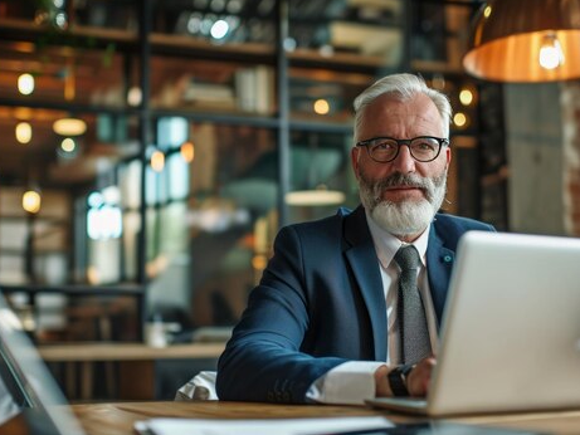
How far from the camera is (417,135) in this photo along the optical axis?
2.25 meters

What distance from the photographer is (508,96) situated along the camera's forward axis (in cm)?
617

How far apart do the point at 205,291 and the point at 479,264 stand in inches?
202

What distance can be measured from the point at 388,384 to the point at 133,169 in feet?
15.2

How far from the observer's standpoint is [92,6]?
5788 millimetres

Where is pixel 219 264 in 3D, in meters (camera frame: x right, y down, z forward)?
(-0.49, 0.33, 6.37)

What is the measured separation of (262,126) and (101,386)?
78.3 inches

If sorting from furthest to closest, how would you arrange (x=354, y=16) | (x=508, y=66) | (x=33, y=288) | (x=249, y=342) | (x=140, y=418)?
(x=354, y=16) → (x=33, y=288) → (x=508, y=66) → (x=249, y=342) → (x=140, y=418)

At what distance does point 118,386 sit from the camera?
5.05 meters

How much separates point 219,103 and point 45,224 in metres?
1.36

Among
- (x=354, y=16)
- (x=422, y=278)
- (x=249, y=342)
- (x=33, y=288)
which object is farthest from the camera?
(x=354, y=16)

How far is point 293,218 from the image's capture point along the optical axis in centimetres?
614

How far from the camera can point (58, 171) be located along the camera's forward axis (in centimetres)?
589

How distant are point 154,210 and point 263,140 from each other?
0.87 meters

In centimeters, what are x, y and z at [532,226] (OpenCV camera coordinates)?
(160, 6, 597)

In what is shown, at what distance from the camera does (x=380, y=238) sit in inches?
88.8

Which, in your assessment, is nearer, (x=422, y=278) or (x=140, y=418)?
(x=140, y=418)

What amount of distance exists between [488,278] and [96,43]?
4.96 metres

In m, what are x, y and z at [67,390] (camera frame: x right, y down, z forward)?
(-1.23, 0.95, 5.08)

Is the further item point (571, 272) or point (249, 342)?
point (249, 342)

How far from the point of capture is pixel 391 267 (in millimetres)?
2216

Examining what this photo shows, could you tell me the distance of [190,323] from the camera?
19.7ft
